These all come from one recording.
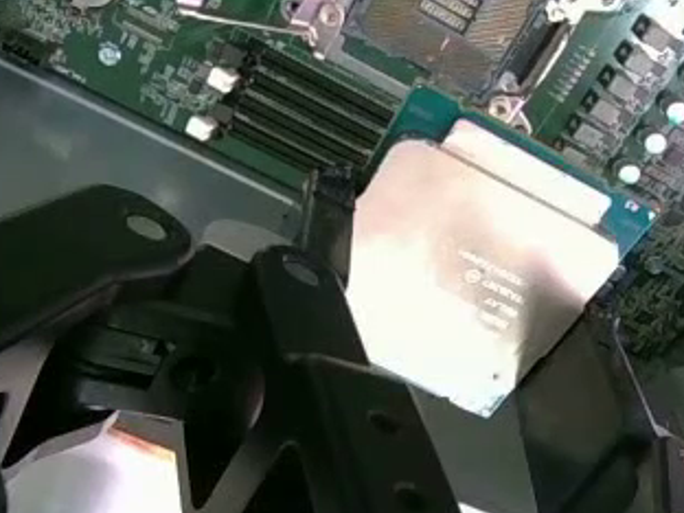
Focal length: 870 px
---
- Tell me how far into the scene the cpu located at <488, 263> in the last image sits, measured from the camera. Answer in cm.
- about 15.6 centimeters
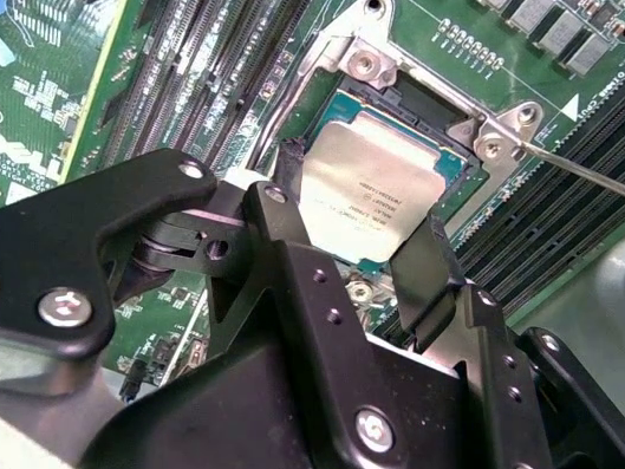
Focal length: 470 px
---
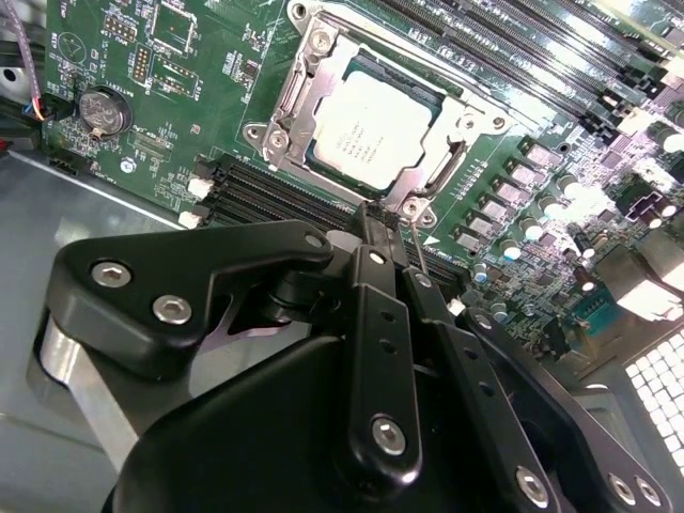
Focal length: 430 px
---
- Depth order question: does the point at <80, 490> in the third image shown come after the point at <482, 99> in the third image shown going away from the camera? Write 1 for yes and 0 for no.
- 0
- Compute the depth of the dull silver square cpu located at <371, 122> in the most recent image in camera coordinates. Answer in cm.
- about 18.0 centimeters
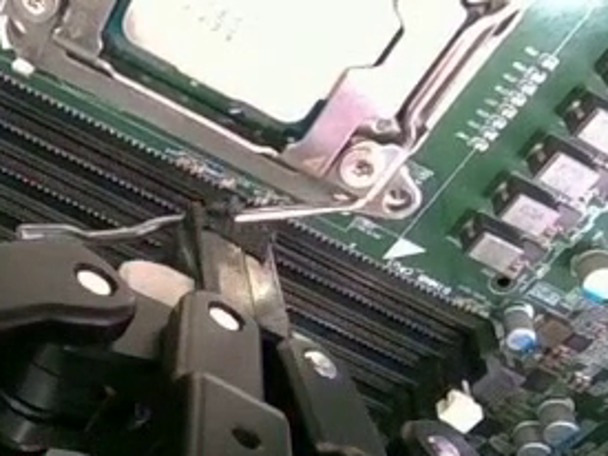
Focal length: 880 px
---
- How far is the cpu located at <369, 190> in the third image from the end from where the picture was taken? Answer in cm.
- about 14.8 centimeters
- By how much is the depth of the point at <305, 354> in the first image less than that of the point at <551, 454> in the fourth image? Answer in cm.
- 13.3 centimeters
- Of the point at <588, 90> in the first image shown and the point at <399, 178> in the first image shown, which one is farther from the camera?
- the point at <588, 90> in the first image shown
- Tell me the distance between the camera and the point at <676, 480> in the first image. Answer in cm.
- about 11.1 centimeters
